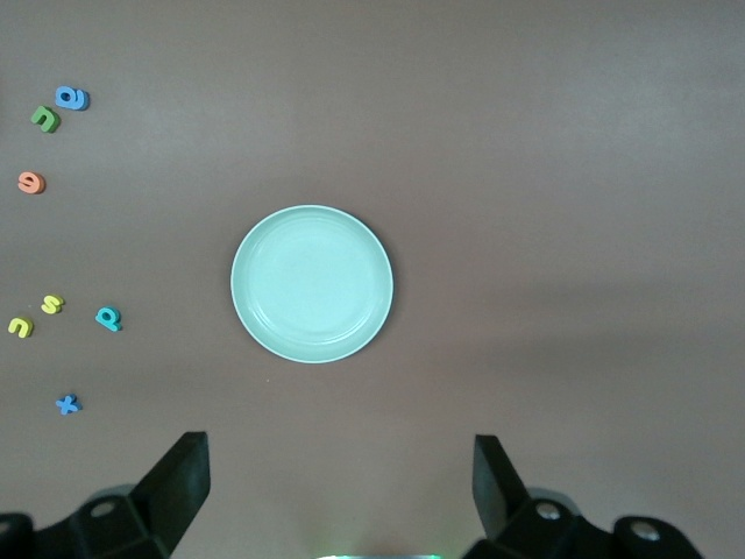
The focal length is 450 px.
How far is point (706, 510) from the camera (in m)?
0.635
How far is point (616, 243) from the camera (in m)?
0.562
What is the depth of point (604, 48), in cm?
51.6
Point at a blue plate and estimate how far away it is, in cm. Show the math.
Position in the image: (311, 276)
Edges: (231, 284), (392, 284)
Apparent size = 392 - 231 = 161 px
Actual size ≈ 20.1 cm
Depth = focal length · actual size / apparent size = 450 · 20.1 / 161 = 56.2 cm
